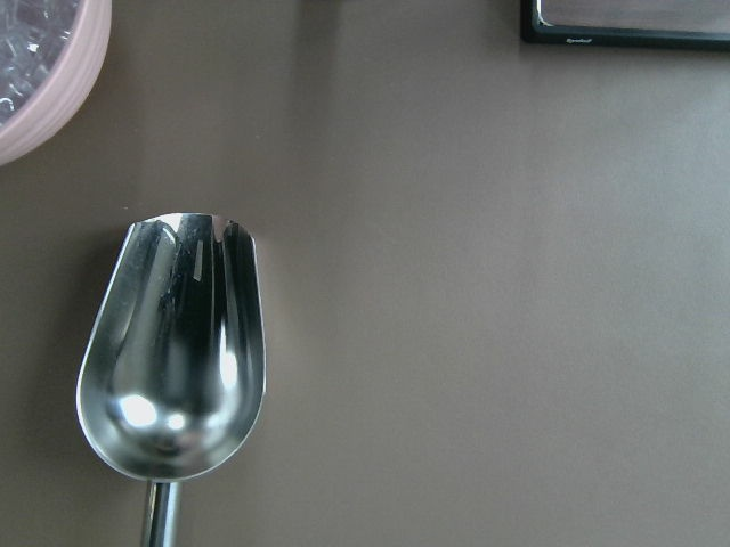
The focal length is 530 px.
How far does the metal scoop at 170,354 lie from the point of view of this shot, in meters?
roughly 0.295 m

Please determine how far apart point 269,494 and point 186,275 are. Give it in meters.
roughly 0.144 m

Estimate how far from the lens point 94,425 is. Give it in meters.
roughly 0.276 m

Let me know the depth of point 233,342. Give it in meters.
roughly 0.301 m

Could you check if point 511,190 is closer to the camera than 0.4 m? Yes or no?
yes

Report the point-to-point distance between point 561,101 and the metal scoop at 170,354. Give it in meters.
roughly 0.284 m

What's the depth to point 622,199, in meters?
roughly 0.341 m

